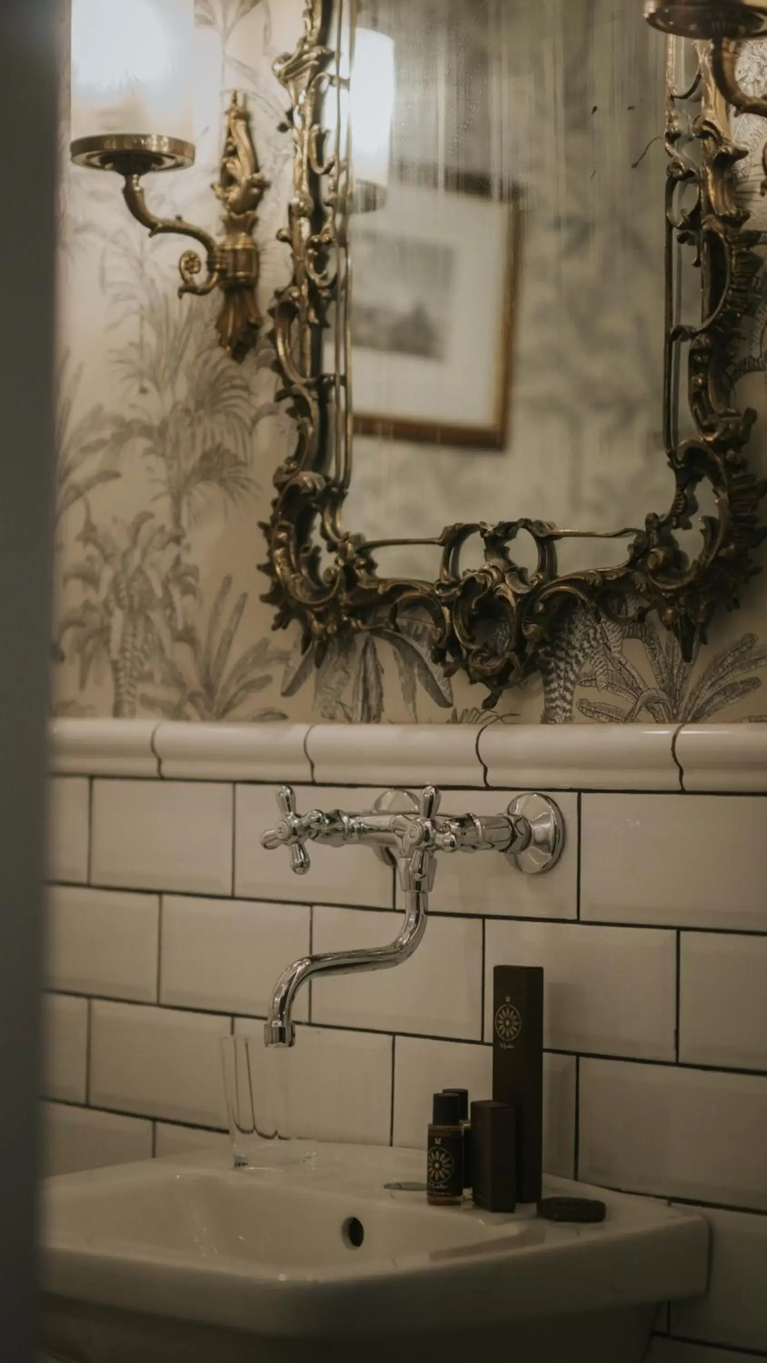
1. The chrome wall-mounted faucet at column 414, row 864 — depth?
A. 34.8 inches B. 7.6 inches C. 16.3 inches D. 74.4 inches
D
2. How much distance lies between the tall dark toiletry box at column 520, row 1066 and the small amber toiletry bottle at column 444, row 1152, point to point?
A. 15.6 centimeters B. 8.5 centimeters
B
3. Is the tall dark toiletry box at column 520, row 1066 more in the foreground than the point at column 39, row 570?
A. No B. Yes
A
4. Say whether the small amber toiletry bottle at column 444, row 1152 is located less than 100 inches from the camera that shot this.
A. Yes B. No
A
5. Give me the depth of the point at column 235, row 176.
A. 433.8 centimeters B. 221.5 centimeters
B
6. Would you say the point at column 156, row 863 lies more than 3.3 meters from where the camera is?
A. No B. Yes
A
